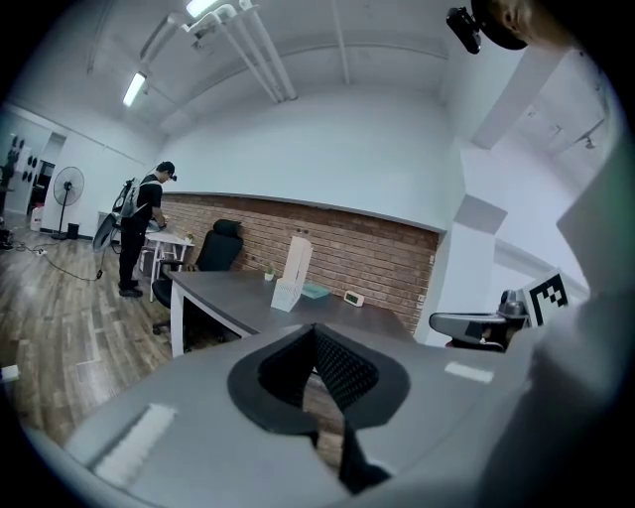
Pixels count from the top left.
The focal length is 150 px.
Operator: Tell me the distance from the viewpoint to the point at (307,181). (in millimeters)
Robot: The camera is 1191 millimeters from the point at (307,181).
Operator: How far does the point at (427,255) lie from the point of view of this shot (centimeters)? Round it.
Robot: Its depth is about 102 centimeters.
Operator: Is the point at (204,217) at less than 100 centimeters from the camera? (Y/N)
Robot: N
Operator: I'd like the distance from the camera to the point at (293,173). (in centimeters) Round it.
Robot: Maybe 123 centimeters.
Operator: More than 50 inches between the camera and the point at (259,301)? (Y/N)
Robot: N
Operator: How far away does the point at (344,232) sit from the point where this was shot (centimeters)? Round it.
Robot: Approximately 121 centimeters.
